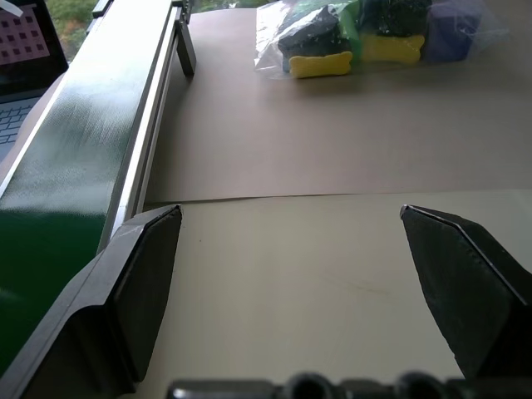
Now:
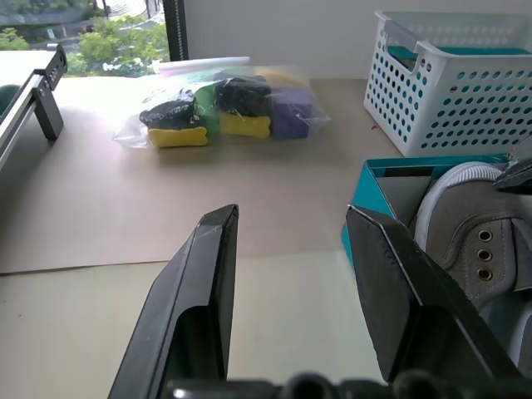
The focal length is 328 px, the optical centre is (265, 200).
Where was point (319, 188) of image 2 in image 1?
[492, 119]
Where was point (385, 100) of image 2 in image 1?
out of view
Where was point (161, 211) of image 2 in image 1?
[311, 145]
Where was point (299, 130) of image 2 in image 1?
[458, 51]
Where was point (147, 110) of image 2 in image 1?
[290, 34]
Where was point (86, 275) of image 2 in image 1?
[249, 207]
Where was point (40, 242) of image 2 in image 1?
[200, 174]
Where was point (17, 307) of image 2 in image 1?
[194, 233]
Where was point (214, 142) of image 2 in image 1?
[356, 70]
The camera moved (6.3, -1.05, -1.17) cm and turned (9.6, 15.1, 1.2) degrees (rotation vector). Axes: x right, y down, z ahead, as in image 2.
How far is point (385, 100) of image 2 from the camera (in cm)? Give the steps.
Match in image 1: out of view, so can't triangulate
Estimated depth ~ 43.2 cm
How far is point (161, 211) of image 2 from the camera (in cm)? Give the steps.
Match in image 1: (311, 145)
Lens distortion: small
With the camera's turn undone = (311, 145) rotated by (-9.6, -15.1, -1.2) degrees = (223, 201)
Parallax in x = 223 - 161 = 62 px
Pixels from centre = 223 - 265 = -42 px
Depth = (focal length * move right - pixels from centre * move ahead) / parallax = (328 * 6.3 - (-42) * (-1.17)) / 62 = (2066.4 - 49.14) / 62 = 2017.26 / 62 = 32.5 cm
